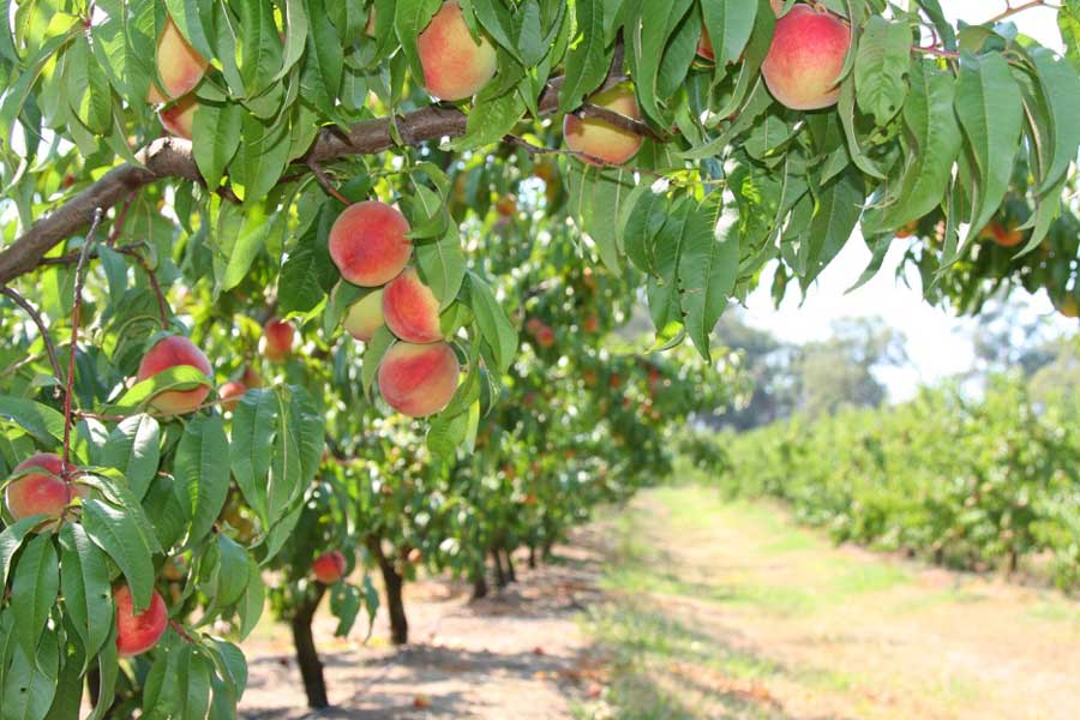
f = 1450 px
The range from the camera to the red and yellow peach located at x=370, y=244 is 1.34 m.
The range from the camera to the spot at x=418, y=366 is 1.40 m.
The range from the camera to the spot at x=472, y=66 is 1.25 m.
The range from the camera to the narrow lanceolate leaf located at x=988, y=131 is 1.03 m.
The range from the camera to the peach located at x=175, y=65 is 1.22 m.
